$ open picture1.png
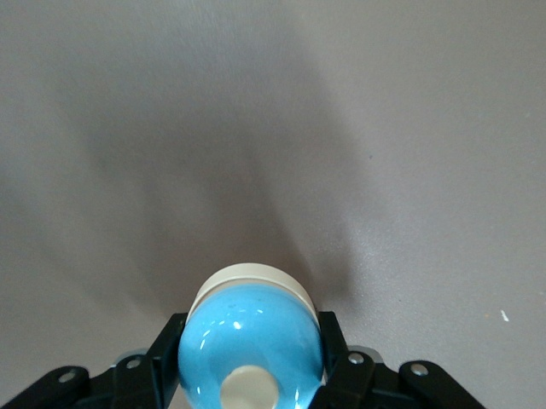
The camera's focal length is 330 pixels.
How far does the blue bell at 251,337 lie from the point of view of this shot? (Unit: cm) 11.6 centimeters
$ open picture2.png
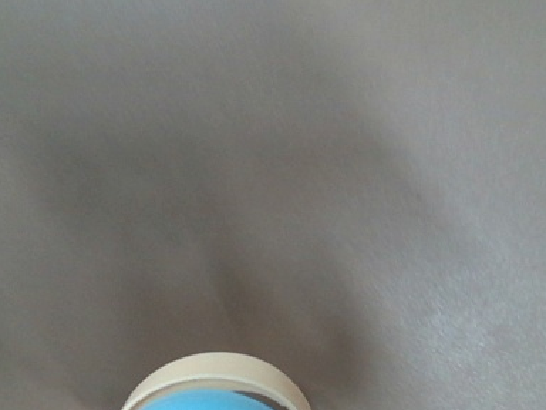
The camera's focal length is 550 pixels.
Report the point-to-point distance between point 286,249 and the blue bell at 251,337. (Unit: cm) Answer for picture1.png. 5.2 centimeters
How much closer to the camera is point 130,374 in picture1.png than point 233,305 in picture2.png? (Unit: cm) 7.0 centimeters
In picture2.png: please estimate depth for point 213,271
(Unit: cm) 17.6 centimeters
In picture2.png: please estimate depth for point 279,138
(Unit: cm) 17.4 centimeters
